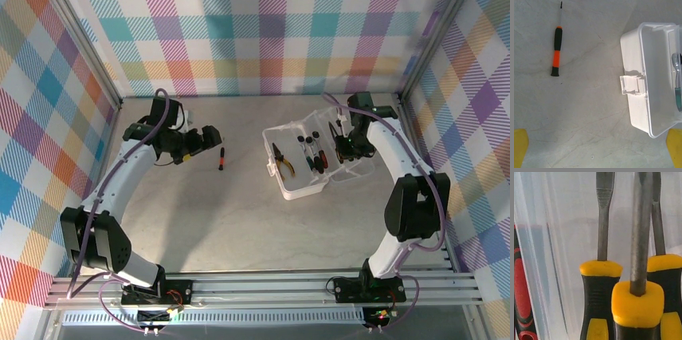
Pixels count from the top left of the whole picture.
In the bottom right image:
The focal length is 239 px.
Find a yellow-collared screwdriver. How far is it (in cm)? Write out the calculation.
Pixel: (636, 305)
Edges: (615, 285), (660, 287)
Size in the image = √((660 - 615)² + (287 - 285)²) = 45 px
True size ≈ 1.4 cm
Depth = focal length × true size / size in the image = 239 × 1.4 / 45 = 7.4 cm
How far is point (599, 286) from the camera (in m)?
0.107
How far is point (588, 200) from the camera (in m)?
0.201
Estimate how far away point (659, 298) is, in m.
0.073
